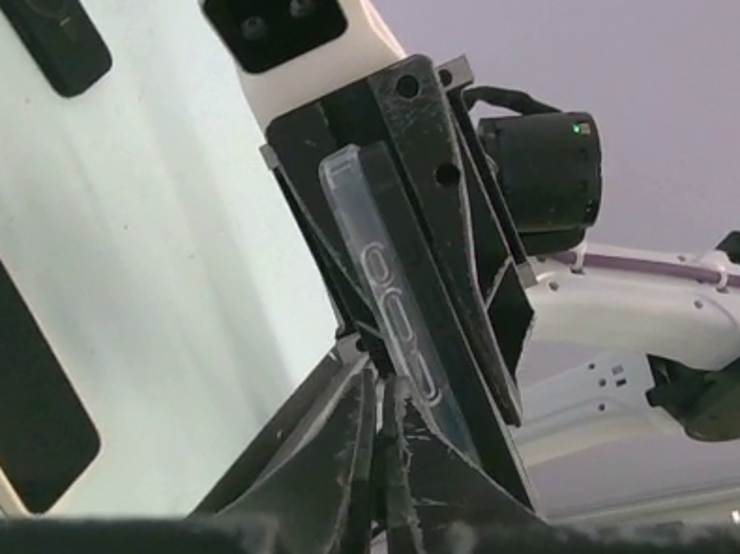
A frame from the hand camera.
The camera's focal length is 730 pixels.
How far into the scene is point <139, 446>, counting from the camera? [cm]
48.5
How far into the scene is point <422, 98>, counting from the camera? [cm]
24.2
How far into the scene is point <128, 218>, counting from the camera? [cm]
54.4
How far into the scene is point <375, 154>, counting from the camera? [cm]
23.5
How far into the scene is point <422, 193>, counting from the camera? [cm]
23.4
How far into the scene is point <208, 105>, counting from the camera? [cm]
72.1
